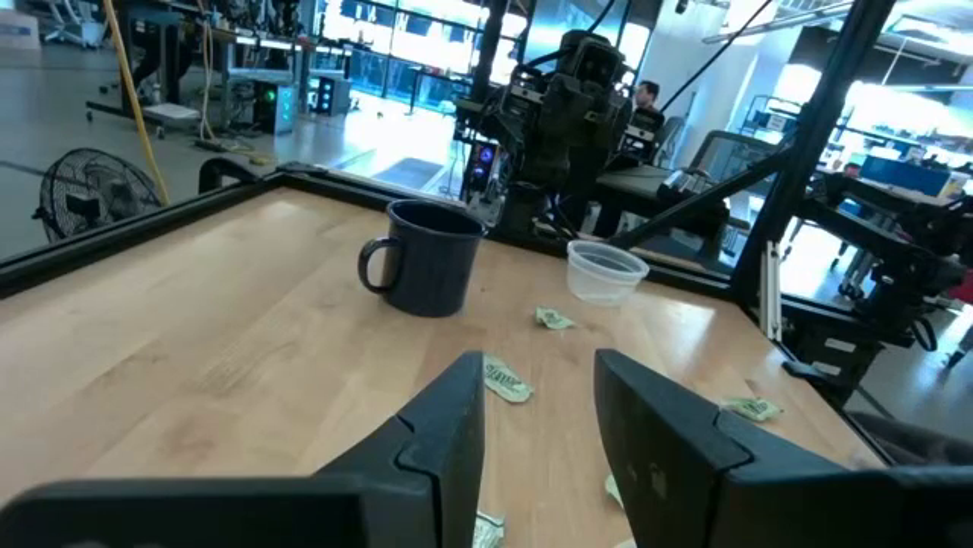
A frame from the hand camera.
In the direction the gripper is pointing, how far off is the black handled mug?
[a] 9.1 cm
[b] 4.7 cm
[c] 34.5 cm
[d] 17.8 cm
c

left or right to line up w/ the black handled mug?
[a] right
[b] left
b

